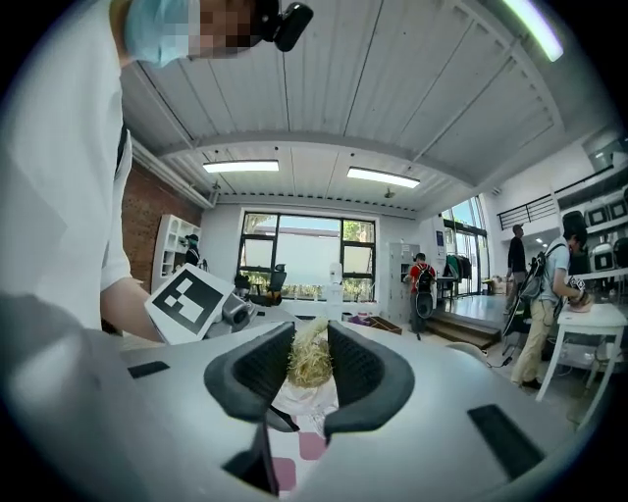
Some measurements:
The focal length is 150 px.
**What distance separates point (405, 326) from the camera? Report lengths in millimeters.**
That's 2576 millimeters.

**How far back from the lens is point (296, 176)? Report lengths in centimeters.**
Its depth is about 275.1 centimeters.

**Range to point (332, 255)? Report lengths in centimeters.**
Roughly 379.3 centimeters from the viewpoint.

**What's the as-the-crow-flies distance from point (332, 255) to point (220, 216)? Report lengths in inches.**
My estimate is 123.7 inches.

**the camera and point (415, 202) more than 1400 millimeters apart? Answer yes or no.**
yes

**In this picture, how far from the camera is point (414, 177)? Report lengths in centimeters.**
I'd estimate 231.8 centimeters.

